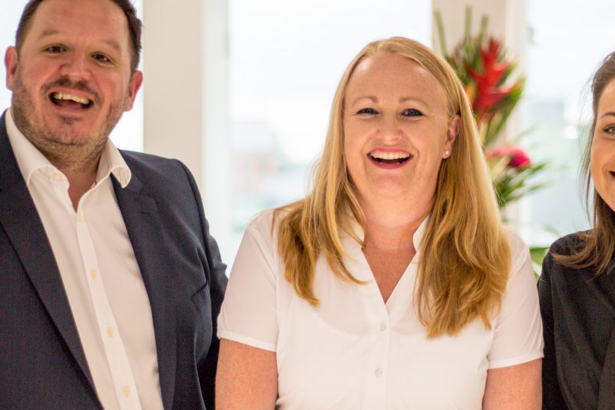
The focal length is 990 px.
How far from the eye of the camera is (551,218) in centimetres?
627

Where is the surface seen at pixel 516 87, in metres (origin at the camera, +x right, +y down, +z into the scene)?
(0.89, -0.50, 4.19)

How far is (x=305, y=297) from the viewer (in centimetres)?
180

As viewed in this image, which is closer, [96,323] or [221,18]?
[96,323]

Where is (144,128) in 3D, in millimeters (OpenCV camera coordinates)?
(-986, -459, 6061)

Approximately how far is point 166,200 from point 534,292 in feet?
2.57

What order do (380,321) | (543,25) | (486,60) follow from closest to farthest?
(380,321), (486,60), (543,25)

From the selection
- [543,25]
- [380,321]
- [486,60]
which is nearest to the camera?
[380,321]

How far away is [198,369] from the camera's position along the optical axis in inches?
81.5

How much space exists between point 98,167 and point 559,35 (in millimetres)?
4663

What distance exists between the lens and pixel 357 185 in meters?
1.93

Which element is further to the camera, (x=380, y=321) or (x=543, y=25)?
(x=543, y=25)

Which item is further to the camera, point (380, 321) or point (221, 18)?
point (221, 18)

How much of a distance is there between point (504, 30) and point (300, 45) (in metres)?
1.73

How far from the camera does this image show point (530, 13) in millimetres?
6164

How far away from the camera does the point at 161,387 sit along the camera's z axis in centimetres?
189

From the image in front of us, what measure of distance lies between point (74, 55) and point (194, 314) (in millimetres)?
566

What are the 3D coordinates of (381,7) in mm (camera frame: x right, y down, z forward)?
(479, -1276, 6444)

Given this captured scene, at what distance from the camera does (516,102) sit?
14.0 ft

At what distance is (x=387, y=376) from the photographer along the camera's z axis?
1753 millimetres

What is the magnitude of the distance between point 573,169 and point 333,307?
4.63 metres

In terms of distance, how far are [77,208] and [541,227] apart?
4.41 meters

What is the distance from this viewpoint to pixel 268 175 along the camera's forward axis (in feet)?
21.9
